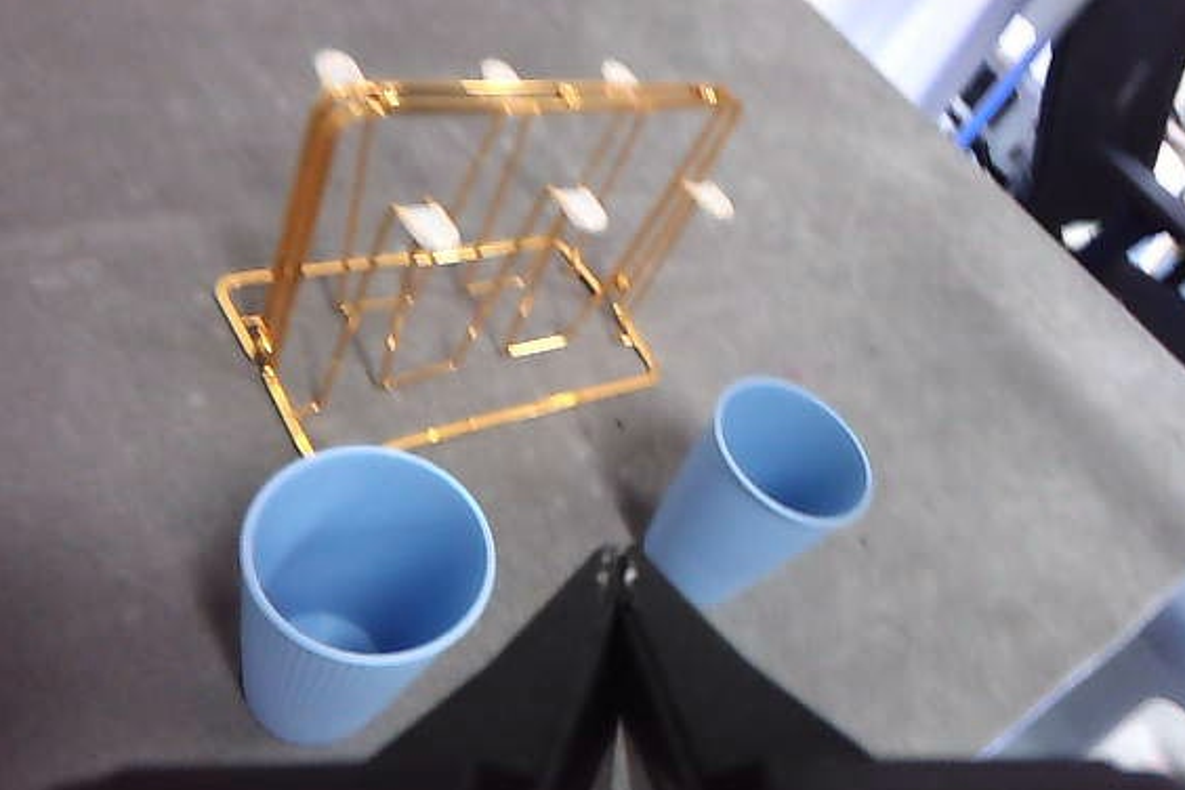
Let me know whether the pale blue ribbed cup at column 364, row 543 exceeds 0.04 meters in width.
Yes

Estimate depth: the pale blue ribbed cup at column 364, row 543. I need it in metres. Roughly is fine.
About 0.38 meters

